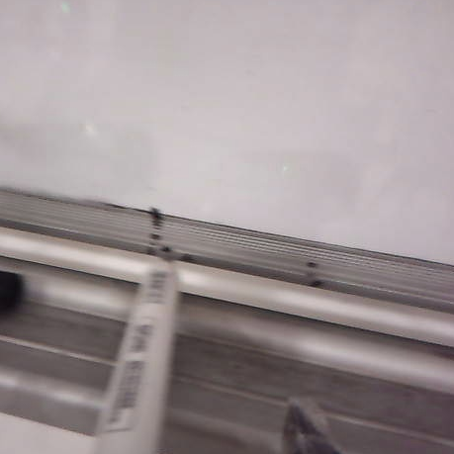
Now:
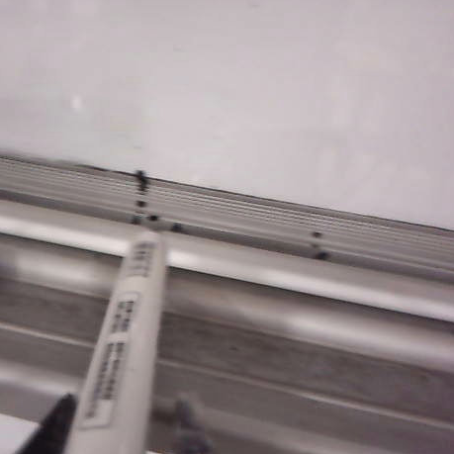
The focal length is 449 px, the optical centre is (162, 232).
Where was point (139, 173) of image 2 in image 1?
[154, 210]
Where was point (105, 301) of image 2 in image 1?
[123, 323]
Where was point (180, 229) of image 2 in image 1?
[190, 260]
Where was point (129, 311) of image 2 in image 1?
[145, 333]
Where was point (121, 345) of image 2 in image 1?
[138, 363]
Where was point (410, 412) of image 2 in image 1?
[394, 425]
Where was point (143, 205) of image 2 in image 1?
[157, 238]
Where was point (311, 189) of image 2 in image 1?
[305, 225]
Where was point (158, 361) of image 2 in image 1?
[171, 377]
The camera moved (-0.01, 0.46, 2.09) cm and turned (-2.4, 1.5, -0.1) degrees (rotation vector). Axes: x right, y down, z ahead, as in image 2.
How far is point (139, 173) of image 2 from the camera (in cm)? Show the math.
Same point in image 1: (154, 210)
Lens distortion: small
With the camera's turn undone = (154, 210) rotated by (2.4, -1.5, 0.1) degrees = (142, 191)
Parallax in y = 191 - 173 = 18 px
Pixels from centre = 191 - 232 = -41 px
Depth = (focal length * move down - pixels from centre * move ahead) / parallax = (449 * 0.46 - (-41) * 2.09) / 18 = (206.54 - (-85.69)) / 18 = 292.23 / 18 = 16.2 cm
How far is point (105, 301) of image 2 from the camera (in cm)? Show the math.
Same point in image 1: (123, 323)
Lens distortion: small
With the camera's turn undone = (123, 323) rotated by (2.4, -1.5, 0.1) degrees = (111, 304)
Parallax in x = 111 - 105 = 6 px, too small to triangulate
Estimated depth: about 15.9 cm
